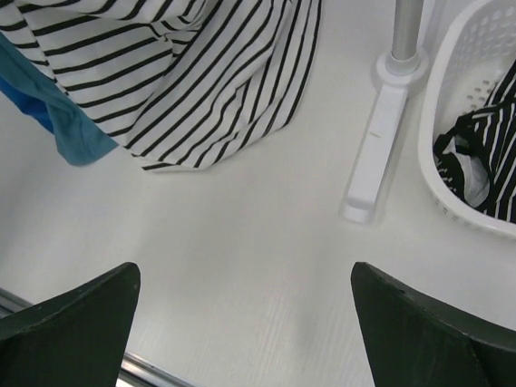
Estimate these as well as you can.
The side offset from the fingertips to the white basket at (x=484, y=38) works out to 24 centimeters to the right.
To be level with the white basket, the gripper must still advance 29 centimeters.
